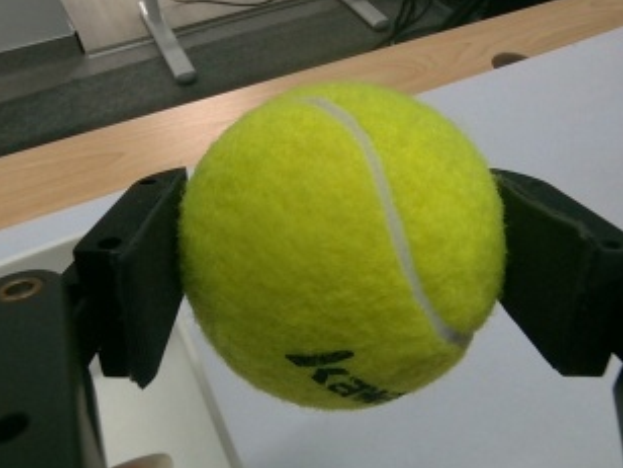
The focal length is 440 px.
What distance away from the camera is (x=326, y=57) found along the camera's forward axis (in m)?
1.613

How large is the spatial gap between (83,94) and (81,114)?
0.335 ft

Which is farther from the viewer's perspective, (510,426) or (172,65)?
(172,65)

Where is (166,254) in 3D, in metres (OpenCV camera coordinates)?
(-0.028, 0.004, 0.085)

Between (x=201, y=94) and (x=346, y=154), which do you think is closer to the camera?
(x=346, y=154)

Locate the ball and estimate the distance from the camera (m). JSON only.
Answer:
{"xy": [340, 242], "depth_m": 0.059}

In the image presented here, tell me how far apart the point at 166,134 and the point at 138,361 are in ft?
1.128

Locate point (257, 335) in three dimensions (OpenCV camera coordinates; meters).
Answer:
(-0.008, 0.015, 0.065)

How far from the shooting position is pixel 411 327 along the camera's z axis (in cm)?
6.2

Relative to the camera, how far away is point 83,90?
143.3 centimetres

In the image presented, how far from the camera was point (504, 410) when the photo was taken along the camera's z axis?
0.239 metres

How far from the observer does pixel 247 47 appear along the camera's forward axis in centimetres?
163.1

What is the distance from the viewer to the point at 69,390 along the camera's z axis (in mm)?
53

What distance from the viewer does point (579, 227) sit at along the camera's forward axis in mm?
77

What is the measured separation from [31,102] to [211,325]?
1637 mm

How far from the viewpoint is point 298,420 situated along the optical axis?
23.1 centimetres

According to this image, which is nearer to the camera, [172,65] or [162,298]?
[162,298]
